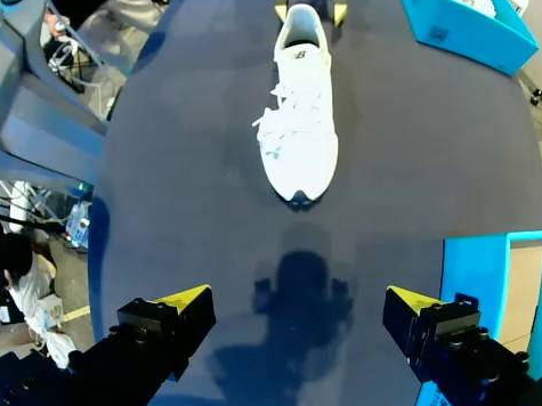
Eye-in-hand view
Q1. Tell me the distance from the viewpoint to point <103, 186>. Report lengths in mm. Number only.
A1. 395

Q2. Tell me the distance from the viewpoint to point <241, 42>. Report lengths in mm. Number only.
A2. 402

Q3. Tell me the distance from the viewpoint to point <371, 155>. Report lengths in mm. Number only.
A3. 331

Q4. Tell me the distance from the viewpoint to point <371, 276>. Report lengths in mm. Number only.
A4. 305

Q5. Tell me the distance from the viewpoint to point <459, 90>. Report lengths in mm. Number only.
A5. 324

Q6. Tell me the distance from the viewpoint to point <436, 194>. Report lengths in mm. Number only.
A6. 307

